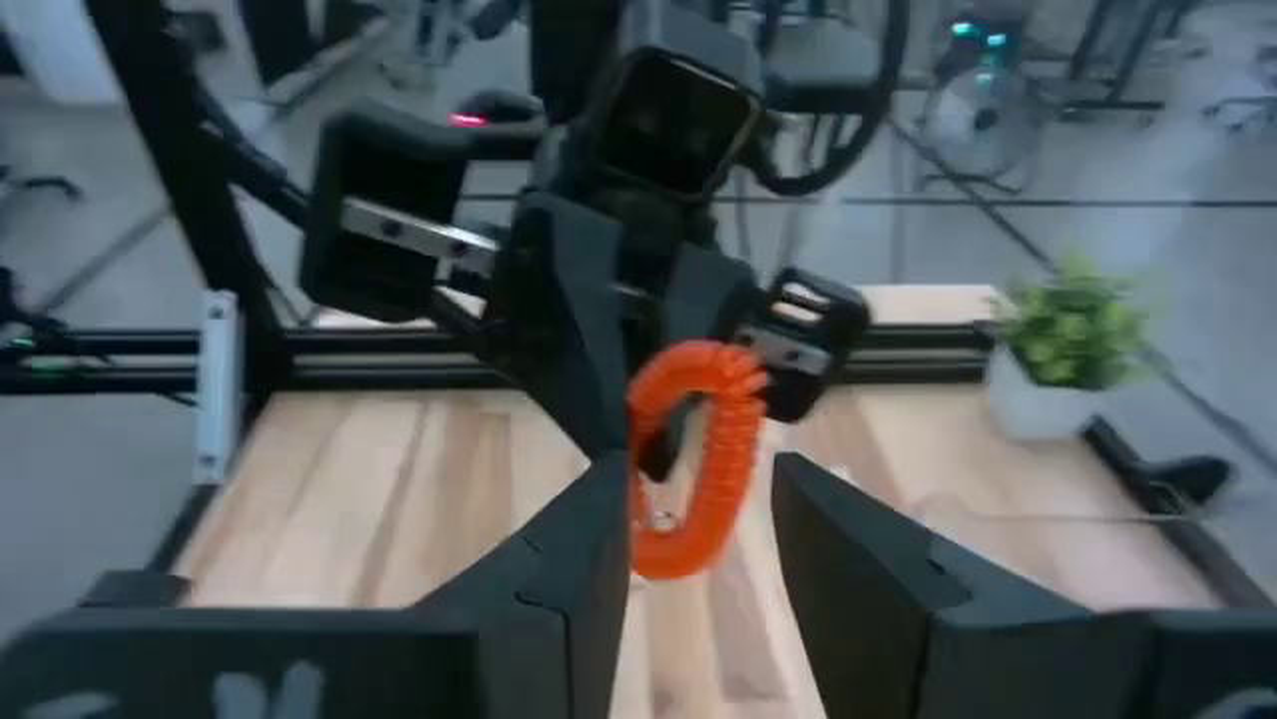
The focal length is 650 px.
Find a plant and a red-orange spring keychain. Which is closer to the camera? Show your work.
Plant: at (1070, 326), depth ≈ 48.3 cm
Red-orange spring keychain: at (711, 368), depth ≈ 13.8 cm
Compare the depths: 13.8 < 48.3
Closer: red-orange spring keychain
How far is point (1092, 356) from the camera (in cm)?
49.2
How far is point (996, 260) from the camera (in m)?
2.715
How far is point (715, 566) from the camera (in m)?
0.459
